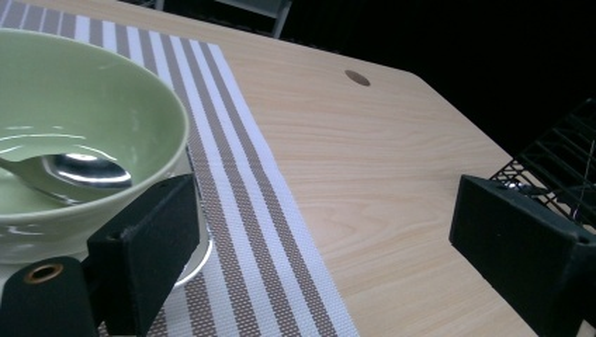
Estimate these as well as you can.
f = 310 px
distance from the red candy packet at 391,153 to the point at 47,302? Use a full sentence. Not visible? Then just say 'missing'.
missing
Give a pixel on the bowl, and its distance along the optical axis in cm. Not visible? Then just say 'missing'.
76,118, 18.1 cm
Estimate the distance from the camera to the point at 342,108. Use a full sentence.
The depth of the point at 342,108 is 41.2 cm.
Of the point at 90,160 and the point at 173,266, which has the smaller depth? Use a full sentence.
Checking the point at 90,160 against the point at 173,266, the one with less depth is the point at 173,266.
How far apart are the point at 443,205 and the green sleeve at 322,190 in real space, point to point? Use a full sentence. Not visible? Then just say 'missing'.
missing
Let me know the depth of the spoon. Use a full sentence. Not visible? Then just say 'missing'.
From the lens, the spoon is about 17.4 cm away.
